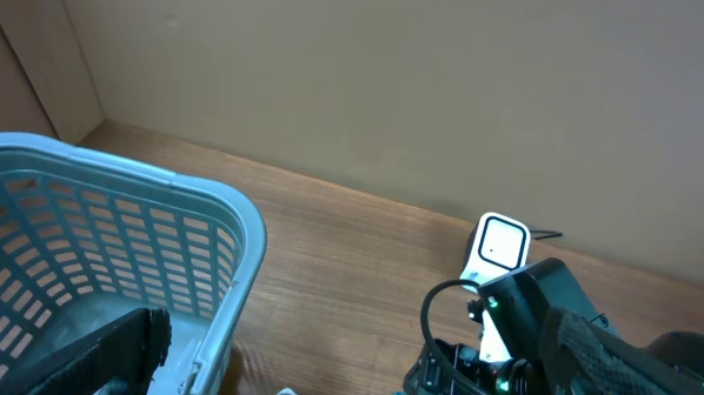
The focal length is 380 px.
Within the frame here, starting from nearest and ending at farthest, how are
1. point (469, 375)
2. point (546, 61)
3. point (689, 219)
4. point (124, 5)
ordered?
1. point (469, 375)
2. point (546, 61)
3. point (124, 5)
4. point (689, 219)

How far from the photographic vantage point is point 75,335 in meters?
0.484

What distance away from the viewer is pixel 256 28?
58.4 cm

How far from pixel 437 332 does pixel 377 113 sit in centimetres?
36.9

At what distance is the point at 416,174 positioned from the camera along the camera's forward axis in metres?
0.727

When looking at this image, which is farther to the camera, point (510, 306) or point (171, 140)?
point (171, 140)

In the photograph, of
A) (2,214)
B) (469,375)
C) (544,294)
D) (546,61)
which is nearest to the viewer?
(544,294)

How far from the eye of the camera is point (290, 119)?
2.282 feet

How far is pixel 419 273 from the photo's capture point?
0.665 metres

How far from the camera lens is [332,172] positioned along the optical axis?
0.768m

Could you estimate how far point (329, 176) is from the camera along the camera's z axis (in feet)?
2.554

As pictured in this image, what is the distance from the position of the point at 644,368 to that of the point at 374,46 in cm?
56.2

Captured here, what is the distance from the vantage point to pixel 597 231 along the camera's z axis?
727 millimetres

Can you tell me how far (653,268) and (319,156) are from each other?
0.708m

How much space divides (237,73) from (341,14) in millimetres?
217

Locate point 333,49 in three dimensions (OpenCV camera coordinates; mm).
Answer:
(-28, -227, 582)

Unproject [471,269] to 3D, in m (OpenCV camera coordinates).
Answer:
(0.195, 0.118, 0.623)

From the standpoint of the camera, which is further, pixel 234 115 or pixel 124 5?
pixel 234 115

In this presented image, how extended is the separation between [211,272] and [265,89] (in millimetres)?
357

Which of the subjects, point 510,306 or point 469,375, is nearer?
point 510,306

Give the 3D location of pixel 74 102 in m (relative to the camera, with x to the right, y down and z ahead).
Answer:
(-0.517, -0.177, 0.700)

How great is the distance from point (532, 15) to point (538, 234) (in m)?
0.427

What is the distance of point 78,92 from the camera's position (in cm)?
70.1
